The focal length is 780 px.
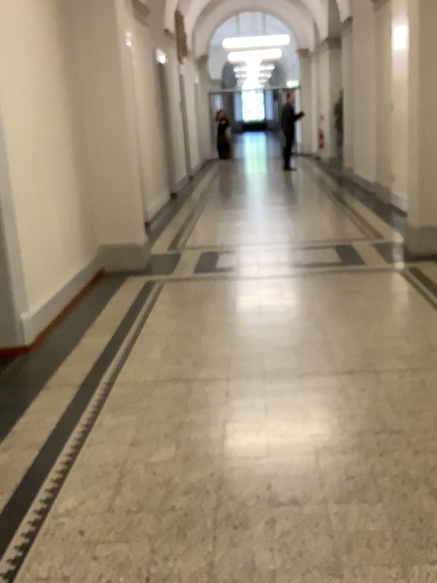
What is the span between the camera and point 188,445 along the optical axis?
3.38 metres

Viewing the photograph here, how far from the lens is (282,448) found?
328cm

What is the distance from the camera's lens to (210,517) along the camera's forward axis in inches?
108

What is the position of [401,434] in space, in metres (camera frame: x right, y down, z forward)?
(0.80, 0.62, 3.35)

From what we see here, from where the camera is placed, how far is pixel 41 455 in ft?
11.0

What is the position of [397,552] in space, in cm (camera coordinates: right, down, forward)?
(57, 83, 245)

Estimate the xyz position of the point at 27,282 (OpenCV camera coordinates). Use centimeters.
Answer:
(-123, -6, 503)

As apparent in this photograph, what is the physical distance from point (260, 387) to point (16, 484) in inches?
55.2

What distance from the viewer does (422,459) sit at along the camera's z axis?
10.2 ft

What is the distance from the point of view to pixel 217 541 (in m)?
2.59

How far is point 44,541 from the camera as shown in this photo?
2.67 meters

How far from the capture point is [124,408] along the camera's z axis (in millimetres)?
3837

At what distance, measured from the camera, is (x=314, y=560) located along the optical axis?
2.44 m
